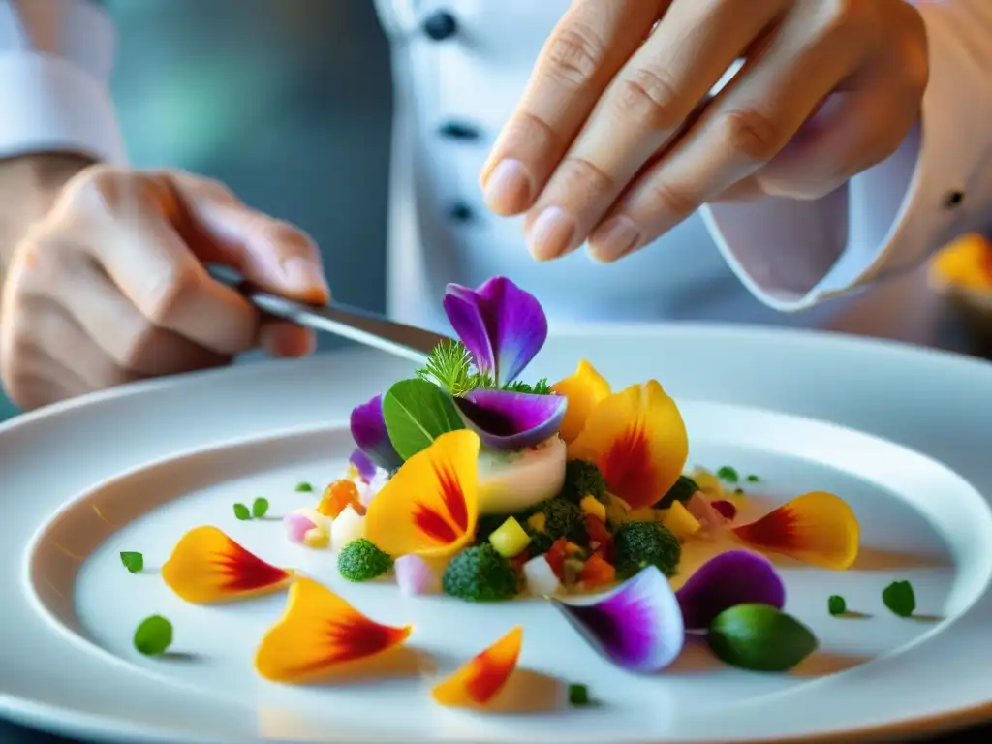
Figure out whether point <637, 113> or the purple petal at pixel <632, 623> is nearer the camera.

purple petal at pixel <632, 623>

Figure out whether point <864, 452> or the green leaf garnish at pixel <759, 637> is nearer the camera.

green leaf garnish at pixel <759, 637>

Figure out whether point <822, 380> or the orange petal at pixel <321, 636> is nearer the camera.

orange petal at pixel <321, 636>

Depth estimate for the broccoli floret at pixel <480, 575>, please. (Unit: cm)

44.1

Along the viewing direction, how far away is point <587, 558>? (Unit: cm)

45.7

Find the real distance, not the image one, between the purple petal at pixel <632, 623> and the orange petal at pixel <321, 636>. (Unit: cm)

7.8

